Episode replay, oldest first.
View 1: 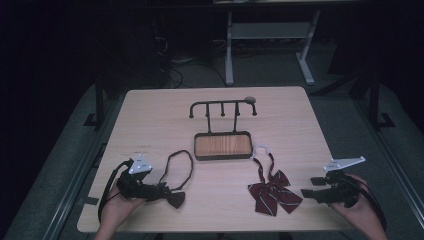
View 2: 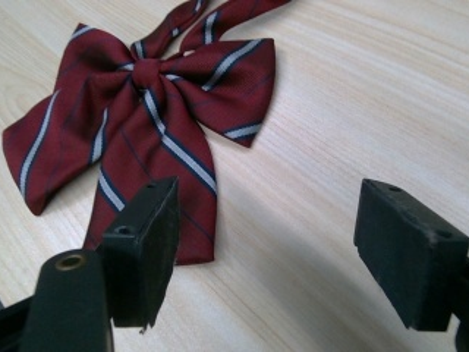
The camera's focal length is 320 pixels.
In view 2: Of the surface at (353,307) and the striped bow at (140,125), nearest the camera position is the surface at (353,307).
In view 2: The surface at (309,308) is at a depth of 0.123 meters.
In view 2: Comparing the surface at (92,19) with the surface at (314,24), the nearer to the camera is the surface at (314,24).
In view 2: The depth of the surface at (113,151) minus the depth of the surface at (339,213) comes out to 0.024 meters.
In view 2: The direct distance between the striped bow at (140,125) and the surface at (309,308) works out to 0.113 meters.
